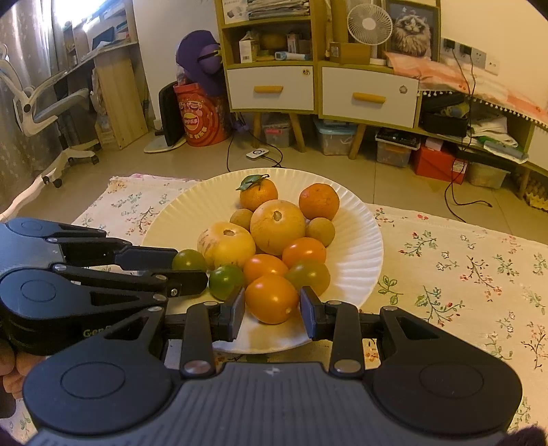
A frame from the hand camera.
Judging by the photo, is the white ribbed plate at (x=355, y=254) more to the left or more to the right than the floral cloth at (x=476, y=282)?
=> Left.
Is the orange tomato at (x=271, y=297) too wide for a parallel gripper with a 5 centimetres stroke?
=> No.
Moving the orange tomato at (x=271, y=297) toward the floral cloth at (x=476, y=282): is that a move to the left or to the right in this view?
=> Right.
Which direction, right or left, would a robot push the floral cloth at (x=476, y=282) to get it to the green leaf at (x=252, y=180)?
=> Left.
The orange tomato at (x=271, y=297) stays put; to reach it, must the green leaf move farther from the camera or closer to it?
=> Closer.
Tell me if the green leaf is up or down from the white ribbed plate at (x=355, y=254) in this photo.
=> Up.
